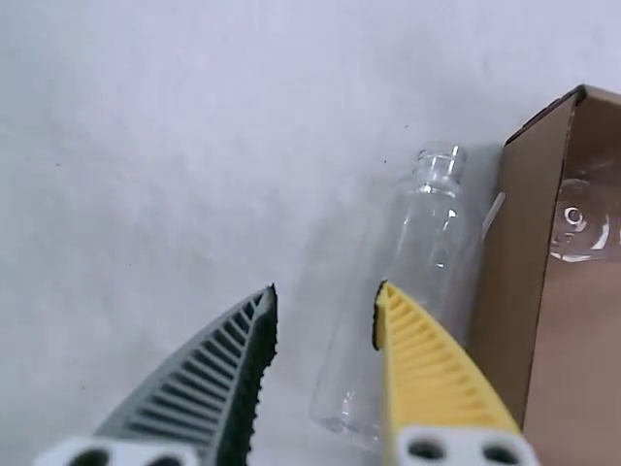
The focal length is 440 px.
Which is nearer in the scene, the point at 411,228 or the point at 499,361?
the point at 499,361

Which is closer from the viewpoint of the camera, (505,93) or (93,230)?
(93,230)

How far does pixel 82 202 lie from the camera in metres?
0.17

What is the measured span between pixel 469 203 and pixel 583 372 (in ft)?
0.27

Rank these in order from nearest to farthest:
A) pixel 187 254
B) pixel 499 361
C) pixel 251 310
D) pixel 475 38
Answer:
pixel 251 310, pixel 499 361, pixel 187 254, pixel 475 38

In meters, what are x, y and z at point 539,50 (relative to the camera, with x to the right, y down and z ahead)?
(0.108, -0.087, 0.207)

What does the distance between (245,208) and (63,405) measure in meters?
0.10

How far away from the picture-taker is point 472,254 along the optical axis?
182mm

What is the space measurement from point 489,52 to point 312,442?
0.19m

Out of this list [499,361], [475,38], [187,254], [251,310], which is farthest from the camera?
[475,38]

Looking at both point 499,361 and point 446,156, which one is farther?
point 446,156

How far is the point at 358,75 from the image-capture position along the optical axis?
0.20m

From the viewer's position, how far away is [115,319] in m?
0.17

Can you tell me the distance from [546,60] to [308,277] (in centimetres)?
15.2

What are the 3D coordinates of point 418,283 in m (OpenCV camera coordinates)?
(0.044, 0.020, 0.179)

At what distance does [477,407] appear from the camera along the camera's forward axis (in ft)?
0.29

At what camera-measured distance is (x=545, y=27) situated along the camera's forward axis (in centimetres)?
21.0

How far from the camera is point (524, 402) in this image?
0.13 metres

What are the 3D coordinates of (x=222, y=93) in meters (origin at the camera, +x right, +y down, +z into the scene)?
(-0.037, -0.060, 0.188)

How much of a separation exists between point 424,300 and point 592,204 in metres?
0.09

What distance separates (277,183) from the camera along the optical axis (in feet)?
0.60

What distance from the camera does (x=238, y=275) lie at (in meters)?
0.17

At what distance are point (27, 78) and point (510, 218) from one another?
20.1 centimetres
